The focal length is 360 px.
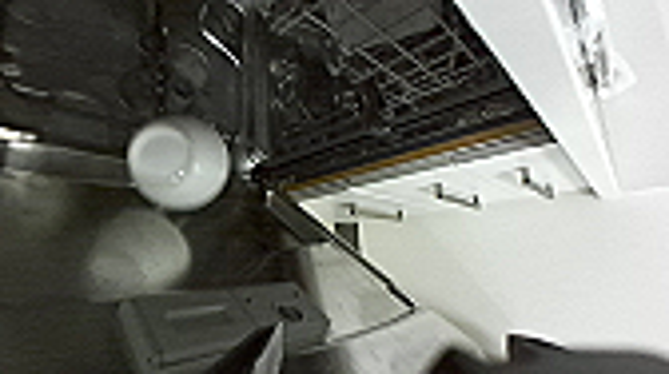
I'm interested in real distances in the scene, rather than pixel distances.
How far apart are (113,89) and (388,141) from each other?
52.3cm

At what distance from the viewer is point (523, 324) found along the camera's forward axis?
0.88 meters

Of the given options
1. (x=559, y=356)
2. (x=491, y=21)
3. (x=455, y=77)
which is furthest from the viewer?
(x=455, y=77)

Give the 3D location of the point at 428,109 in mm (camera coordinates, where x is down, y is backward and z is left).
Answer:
(-124, -575, -149)

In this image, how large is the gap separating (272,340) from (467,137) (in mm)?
523

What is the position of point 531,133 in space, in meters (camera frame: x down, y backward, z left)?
(-0.076, -0.507, -0.277)

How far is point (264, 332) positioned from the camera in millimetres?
108

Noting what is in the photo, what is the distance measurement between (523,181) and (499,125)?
176 mm

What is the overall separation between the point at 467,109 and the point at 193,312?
460 millimetres

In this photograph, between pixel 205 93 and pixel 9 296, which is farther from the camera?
pixel 205 93

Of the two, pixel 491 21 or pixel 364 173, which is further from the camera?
pixel 364 173

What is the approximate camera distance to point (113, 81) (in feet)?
2.24

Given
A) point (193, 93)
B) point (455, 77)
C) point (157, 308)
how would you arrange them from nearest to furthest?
point (157, 308)
point (455, 77)
point (193, 93)

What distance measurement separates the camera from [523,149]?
526 millimetres

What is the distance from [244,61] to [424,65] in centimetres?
53.3

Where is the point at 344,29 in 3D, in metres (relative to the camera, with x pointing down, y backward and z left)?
(-0.190, -0.434, -0.012)

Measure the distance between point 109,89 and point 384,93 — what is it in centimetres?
50.8

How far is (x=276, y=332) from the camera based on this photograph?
10.8cm

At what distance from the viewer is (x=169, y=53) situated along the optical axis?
2.547 ft

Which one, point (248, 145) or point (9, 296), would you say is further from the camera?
point (248, 145)

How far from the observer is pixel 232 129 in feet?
2.78

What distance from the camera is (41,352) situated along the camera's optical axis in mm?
244

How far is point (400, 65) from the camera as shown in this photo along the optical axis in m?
0.54
